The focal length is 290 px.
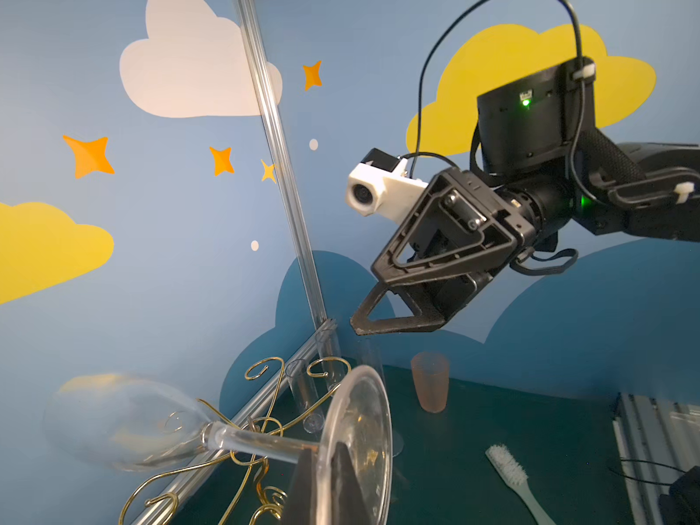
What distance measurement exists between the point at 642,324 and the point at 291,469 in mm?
715

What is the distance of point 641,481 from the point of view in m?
0.494

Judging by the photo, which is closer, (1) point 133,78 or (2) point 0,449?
(2) point 0,449

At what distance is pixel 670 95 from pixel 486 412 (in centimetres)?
56.9

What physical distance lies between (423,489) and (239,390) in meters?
0.443

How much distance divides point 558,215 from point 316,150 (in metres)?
0.599

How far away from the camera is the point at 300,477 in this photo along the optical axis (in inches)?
2.98

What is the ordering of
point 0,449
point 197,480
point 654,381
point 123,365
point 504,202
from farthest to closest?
1. point 654,381
2. point 197,480
3. point 123,365
4. point 0,449
5. point 504,202

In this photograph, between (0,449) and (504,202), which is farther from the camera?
(0,449)

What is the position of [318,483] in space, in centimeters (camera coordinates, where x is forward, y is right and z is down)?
(7.6, -0.9, 5.7)

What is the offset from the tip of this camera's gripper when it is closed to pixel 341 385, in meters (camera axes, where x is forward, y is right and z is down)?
(0.030, 0.006, -0.009)

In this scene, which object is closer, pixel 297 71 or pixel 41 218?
pixel 41 218

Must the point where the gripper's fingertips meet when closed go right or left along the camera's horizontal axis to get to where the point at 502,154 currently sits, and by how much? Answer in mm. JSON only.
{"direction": "right", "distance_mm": 125}

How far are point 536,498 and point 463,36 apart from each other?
730 mm

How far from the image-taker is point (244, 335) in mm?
685

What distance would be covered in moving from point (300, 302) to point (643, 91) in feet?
2.530

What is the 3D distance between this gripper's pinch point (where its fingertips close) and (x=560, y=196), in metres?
0.245

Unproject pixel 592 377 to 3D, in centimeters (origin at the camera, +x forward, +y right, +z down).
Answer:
(65.9, 50.4, 22.9)

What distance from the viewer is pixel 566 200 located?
0.798 feet

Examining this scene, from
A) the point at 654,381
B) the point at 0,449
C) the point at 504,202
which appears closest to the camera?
the point at 504,202

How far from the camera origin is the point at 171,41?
0.526 metres

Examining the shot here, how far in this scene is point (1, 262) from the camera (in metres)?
0.332

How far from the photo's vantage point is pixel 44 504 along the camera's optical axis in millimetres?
359

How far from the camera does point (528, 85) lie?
0.229 metres

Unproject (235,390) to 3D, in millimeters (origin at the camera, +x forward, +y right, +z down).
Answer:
(666, -278, 290)

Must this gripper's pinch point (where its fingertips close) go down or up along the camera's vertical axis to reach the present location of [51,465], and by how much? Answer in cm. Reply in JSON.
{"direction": "down", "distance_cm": 22.0}

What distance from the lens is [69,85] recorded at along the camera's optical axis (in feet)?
1.305
